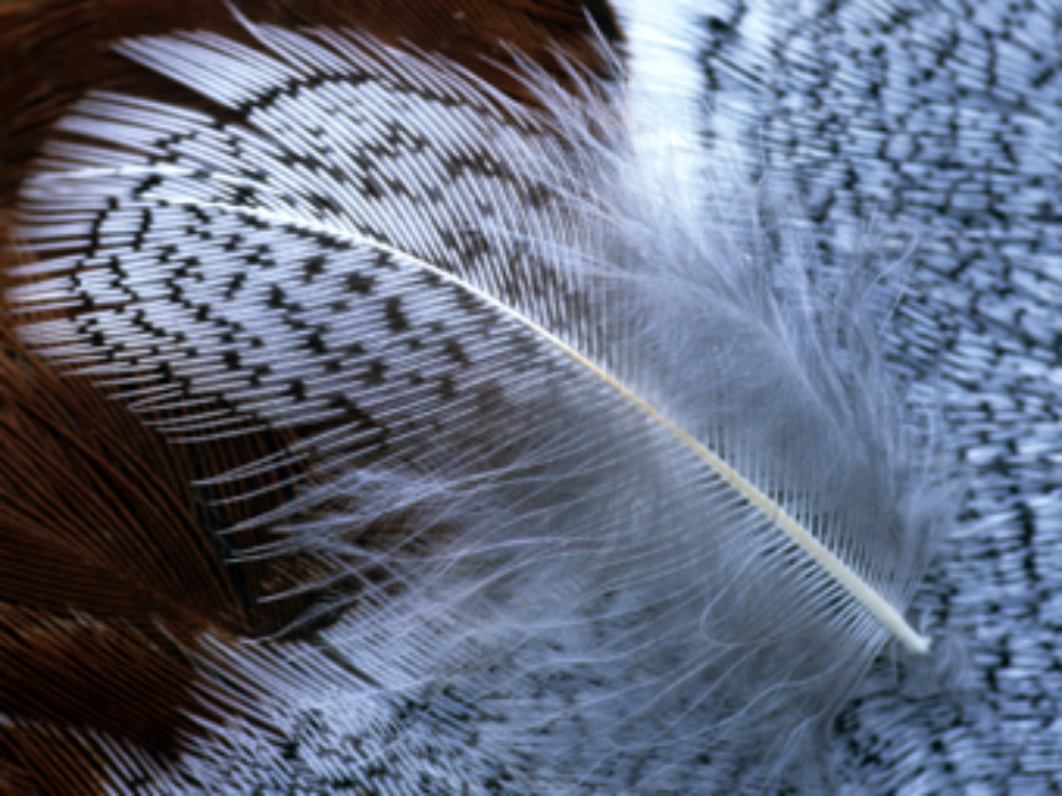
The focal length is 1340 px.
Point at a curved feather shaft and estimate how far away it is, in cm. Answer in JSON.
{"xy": [641, 404], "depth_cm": 8.1}
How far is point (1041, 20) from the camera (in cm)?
8.8
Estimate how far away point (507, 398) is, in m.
0.080
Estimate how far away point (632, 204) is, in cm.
8.2
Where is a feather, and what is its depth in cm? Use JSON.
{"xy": [501, 385], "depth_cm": 8.0}
